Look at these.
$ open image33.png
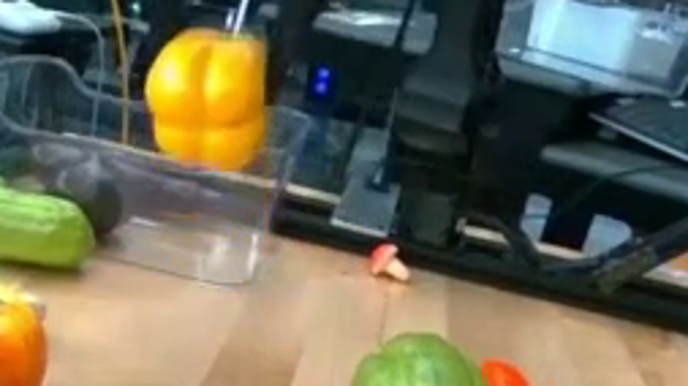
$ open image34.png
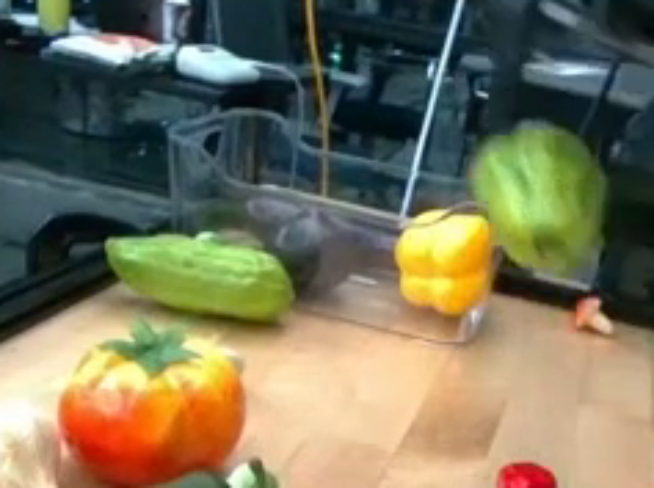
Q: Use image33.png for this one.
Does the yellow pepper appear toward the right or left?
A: left
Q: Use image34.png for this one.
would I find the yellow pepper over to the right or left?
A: right
